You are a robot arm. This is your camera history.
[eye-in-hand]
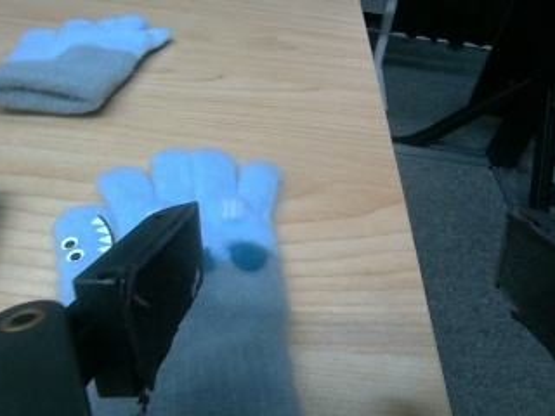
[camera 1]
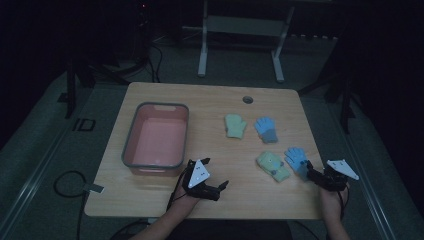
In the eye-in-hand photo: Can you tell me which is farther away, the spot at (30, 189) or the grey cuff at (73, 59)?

the grey cuff at (73, 59)

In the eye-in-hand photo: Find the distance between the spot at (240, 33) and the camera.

about 30.7 cm

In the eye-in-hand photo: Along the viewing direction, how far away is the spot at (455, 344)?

about 75.7 cm

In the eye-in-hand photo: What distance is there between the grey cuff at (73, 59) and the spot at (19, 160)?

about 7.3 cm

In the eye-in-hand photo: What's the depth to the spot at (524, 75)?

about 106.2 cm

